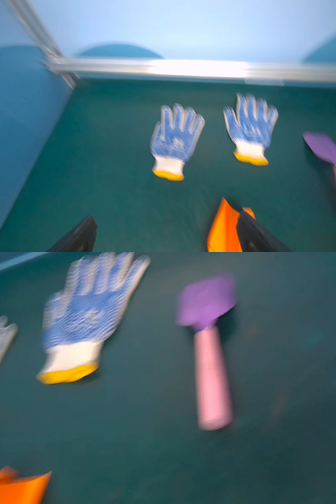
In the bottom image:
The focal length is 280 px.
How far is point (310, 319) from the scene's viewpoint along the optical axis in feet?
0.98

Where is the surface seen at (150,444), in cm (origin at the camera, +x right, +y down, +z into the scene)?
(-1.6, 6.6, 30.6)

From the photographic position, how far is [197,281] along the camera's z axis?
39.5 centimetres

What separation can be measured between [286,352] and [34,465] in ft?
1.01

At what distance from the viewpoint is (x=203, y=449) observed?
0.28 m

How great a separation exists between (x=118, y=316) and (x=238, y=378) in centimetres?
19.7

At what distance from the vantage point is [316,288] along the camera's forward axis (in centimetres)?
31.3

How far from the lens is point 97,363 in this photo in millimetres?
392

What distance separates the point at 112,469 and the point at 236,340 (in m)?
0.19

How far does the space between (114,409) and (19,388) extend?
160 mm

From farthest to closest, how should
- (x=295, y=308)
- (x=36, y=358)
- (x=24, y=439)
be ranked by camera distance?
(x=36, y=358)
(x=24, y=439)
(x=295, y=308)

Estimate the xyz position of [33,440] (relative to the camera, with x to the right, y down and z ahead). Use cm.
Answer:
(-15.6, 7.1, 37.3)

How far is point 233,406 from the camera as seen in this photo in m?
0.29

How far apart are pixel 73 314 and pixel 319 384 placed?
344 mm

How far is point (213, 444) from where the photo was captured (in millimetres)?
276

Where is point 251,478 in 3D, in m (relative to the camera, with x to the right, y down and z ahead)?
(0.077, 0.086, 0.245)

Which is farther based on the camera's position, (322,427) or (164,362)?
(164,362)

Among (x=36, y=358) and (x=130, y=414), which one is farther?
(x=36, y=358)

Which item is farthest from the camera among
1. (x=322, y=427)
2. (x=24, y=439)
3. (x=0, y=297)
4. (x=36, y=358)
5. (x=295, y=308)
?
(x=0, y=297)

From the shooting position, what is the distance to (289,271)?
1.117ft

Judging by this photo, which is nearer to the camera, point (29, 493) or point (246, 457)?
point (246, 457)

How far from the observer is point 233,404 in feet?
0.94

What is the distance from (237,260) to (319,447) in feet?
0.85
